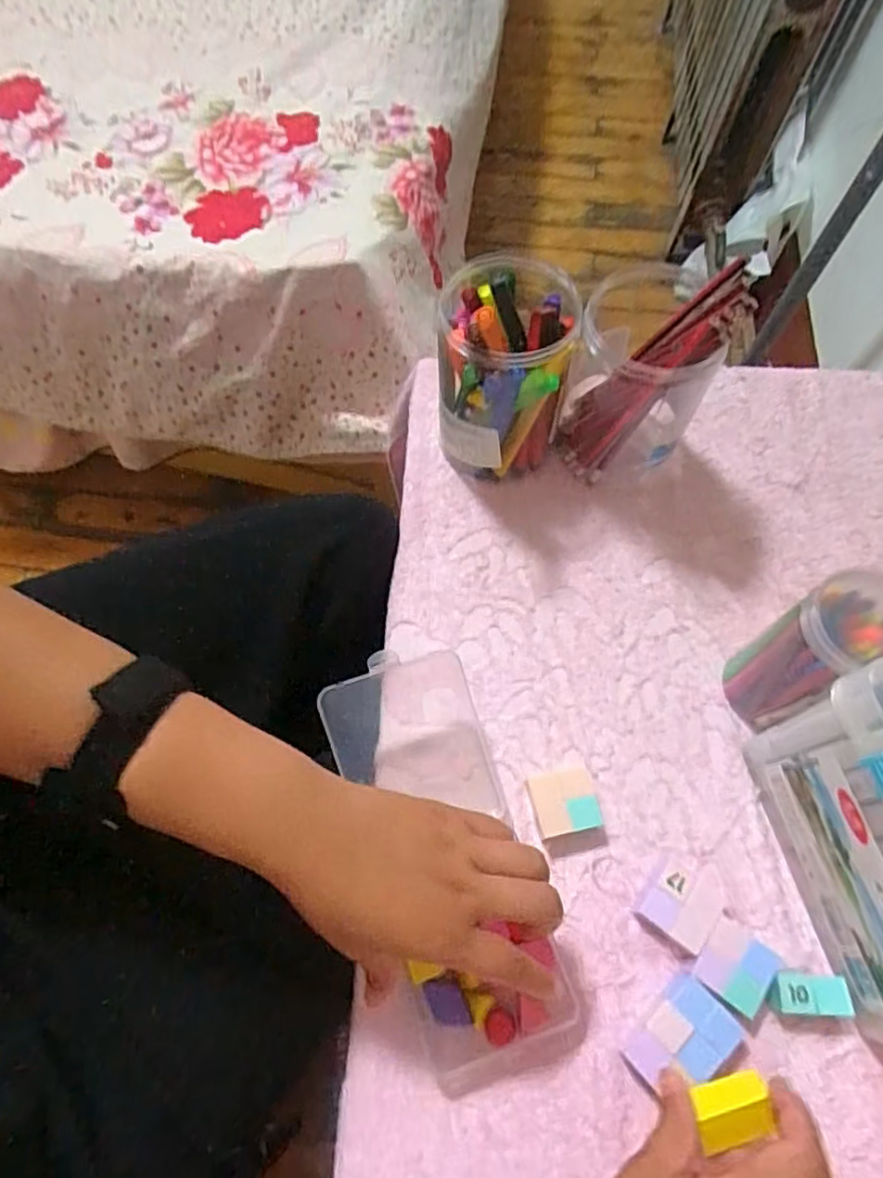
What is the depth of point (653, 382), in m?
0.466
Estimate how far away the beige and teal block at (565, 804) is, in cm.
44.4
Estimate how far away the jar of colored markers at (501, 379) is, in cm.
50.3
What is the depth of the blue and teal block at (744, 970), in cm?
40.8
